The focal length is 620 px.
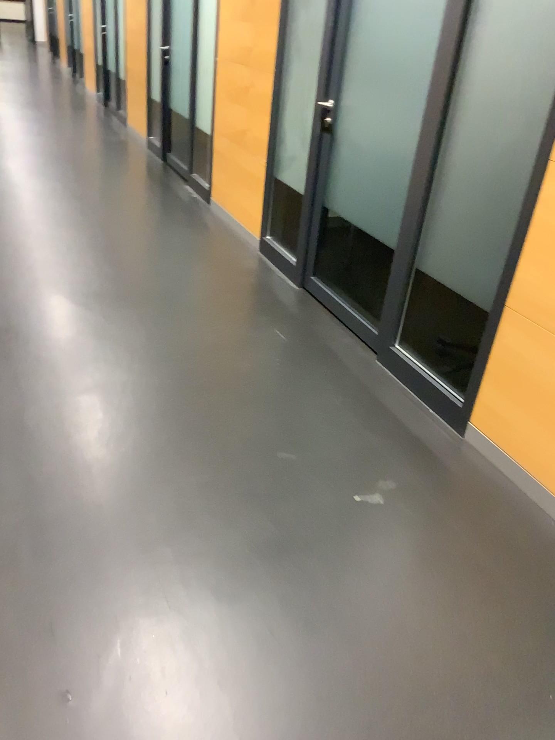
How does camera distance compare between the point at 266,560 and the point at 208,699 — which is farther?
the point at 266,560

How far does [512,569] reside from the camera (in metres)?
1.88

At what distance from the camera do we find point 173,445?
2.24 m

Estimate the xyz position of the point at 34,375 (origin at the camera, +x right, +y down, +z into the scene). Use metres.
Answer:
(-0.99, 0.06, 2.53)

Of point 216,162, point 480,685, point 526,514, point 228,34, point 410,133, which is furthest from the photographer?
point 216,162

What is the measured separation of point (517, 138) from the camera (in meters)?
2.07

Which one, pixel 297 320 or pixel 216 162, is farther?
pixel 216 162

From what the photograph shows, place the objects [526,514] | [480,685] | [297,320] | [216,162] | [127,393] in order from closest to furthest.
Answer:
[480,685], [526,514], [127,393], [297,320], [216,162]

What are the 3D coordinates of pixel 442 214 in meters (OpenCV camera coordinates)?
(0.67, -0.60, 2.50)

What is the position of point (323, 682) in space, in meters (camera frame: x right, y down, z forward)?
(0.12, 0.78, 1.49)

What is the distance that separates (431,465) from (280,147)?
248 centimetres

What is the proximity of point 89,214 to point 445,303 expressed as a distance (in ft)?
8.41

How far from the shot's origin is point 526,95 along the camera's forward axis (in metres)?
2.02

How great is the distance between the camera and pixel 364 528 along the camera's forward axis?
6.45ft

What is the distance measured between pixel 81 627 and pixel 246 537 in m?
0.54

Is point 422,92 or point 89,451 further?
point 422,92

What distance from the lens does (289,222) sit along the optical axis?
158 inches

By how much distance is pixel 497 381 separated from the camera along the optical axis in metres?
2.29

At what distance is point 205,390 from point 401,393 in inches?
33.8

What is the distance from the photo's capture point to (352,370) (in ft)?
9.39

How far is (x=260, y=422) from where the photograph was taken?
2.43 m

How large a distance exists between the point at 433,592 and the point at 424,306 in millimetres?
2132

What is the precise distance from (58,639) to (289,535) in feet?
2.35
